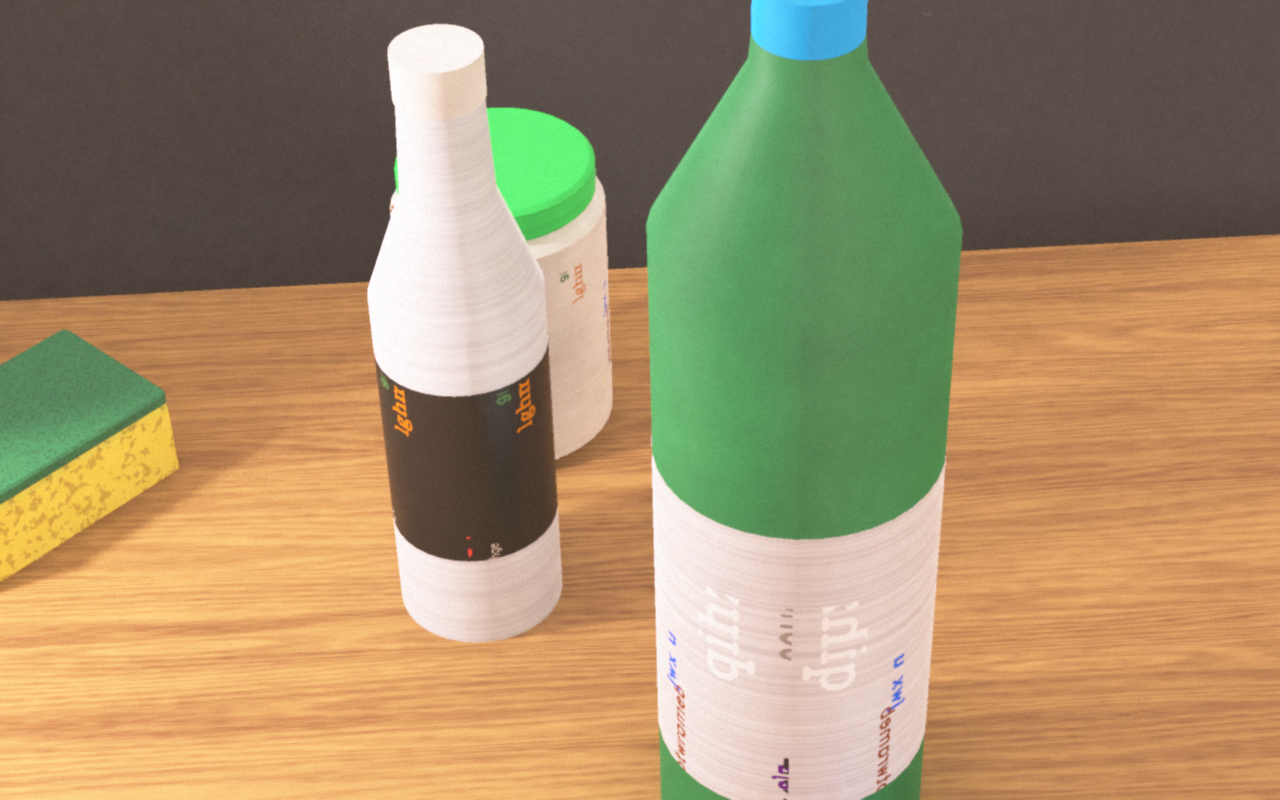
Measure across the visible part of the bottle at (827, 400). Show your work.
Actual span: about 8.5 cm
Endpoints: (651, 400), (949, 400)
Span in pixels = 949 - 651 = 298 px
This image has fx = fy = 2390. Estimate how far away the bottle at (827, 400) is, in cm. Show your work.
Depth = focal length * actual span / span in pixels = 2390 * 8.5 / 298 = 68.2 cm
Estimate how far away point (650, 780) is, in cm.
81.7
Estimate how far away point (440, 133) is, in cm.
75.3
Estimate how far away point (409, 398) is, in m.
0.806
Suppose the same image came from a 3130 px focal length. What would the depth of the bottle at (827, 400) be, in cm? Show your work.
Depth = focal length * actual span / span in pixels = 3130 * 8.5 / 298 = 89.3 cm
